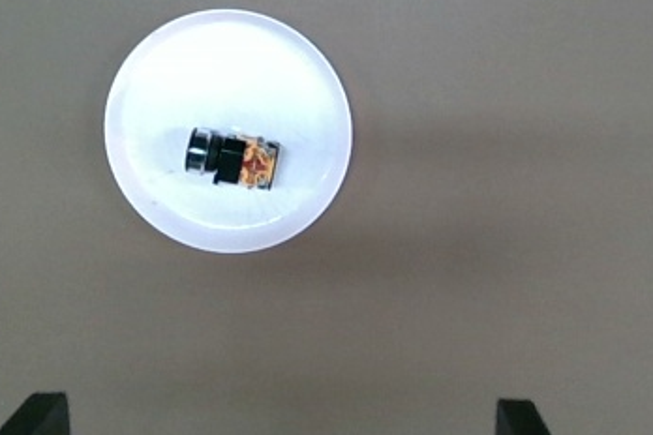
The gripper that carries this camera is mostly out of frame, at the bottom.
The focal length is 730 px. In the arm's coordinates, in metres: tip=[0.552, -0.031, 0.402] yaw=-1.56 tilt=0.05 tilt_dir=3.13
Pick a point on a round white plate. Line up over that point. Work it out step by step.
Round white plate: pixel (226, 70)
Where the gripper would land: (317, 144)
Gap right in the picture ≈ -0.068 m
Gap up in the picture ≈ 0.057 m
Picture right, in the arm's axes = (cos(yaw), sin(yaw)) = (cos(-1.56), sin(-1.56)) = (0.011, -1.000)
Picture up, in the arm's axes = (-sin(yaw), cos(yaw)) = (1.000, 0.011)
Move = gap right * picture right + gap up * picture up = -0.068 * (0.011, -1.000) + 0.057 * (1.000, 0.011) = (0.056, 0.069) m
Target = tip + move = (0.552, -0.031) + (0.056, 0.069) = (0.608, 0.038) m
Length of the move = sqrt(0.056^2 + 0.069^2) = 0.089 m
Lined up before moving (within 0.02 m)? 0.089 >= 0.02, so no
